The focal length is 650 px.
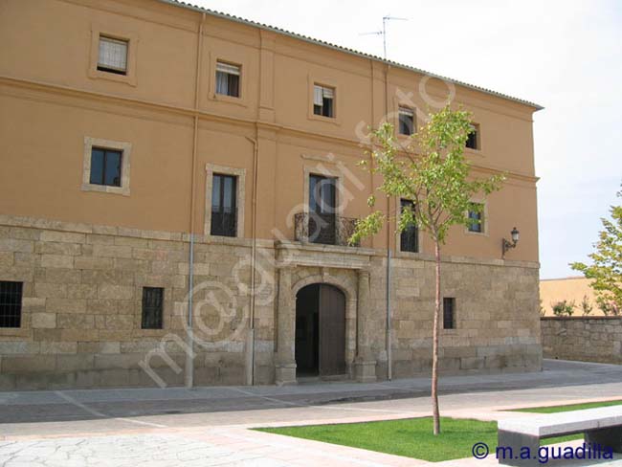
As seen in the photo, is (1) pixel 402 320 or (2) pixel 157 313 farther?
(1) pixel 402 320

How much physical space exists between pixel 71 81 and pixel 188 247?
4.51 m

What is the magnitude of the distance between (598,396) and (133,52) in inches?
513

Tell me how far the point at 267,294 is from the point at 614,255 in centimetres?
1234

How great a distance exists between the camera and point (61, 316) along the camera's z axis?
13.8m

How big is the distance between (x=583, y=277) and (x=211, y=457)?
122 ft

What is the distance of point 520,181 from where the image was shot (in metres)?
21.9

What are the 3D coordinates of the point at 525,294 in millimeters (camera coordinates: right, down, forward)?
(7016, 1985, 21359)

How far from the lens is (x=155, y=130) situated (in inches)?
609

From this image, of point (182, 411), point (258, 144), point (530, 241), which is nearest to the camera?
point (182, 411)

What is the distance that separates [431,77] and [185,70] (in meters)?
7.98

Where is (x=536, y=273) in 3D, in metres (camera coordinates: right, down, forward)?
(7.52, 1.32, 21.81)

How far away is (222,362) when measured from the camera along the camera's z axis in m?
15.5

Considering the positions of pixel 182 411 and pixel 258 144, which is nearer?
pixel 182 411

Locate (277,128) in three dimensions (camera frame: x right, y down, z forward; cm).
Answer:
(-86, -272, 1695)

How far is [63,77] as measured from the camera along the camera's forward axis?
14.5 metres

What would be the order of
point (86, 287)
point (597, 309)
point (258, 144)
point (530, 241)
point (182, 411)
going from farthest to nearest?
point (597, 309), point (530, 241), point (258, 144), point (86, 287), point (182, 411)

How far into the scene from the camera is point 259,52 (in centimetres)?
1705

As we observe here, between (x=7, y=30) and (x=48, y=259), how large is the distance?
4.98 meters

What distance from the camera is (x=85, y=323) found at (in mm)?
14016

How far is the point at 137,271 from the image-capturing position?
14766 millimetres

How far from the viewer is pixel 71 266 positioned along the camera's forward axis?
45.9 feet

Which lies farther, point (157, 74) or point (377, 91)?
point (377, 91)
